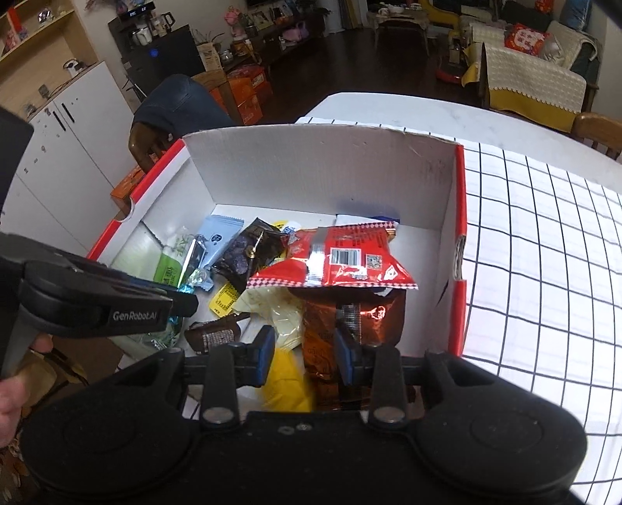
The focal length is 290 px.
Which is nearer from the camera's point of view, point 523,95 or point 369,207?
point 369,207

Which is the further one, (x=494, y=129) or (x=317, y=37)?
(x=317, y=37)

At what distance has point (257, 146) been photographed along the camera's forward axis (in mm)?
258

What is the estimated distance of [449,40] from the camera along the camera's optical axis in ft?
7.99

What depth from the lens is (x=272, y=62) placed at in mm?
2362

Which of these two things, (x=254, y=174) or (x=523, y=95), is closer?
(x=254, y=174)

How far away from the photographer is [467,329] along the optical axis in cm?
21.1

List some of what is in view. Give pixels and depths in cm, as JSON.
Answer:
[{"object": "yellow packet", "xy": [288, 379], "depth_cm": 18.1}, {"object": "crinkled copper foil packet", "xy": [320, 328], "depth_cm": 18.2}, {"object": "checked tablecloth", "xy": [544, 253], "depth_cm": 22.7}]

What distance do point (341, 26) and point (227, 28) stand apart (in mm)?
2076

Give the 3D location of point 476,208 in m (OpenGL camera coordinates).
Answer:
(0.188, 0.062, -0.275)

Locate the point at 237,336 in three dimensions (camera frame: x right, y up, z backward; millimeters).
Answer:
(-56, -59, -230)

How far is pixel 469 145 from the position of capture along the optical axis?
0.33m

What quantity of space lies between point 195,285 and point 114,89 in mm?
1720

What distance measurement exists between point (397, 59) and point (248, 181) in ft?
9.51

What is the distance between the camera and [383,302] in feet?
0.57

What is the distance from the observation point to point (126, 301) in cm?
12.5

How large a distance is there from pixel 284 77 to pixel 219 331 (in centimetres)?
277.8

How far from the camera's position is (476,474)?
0.03 m
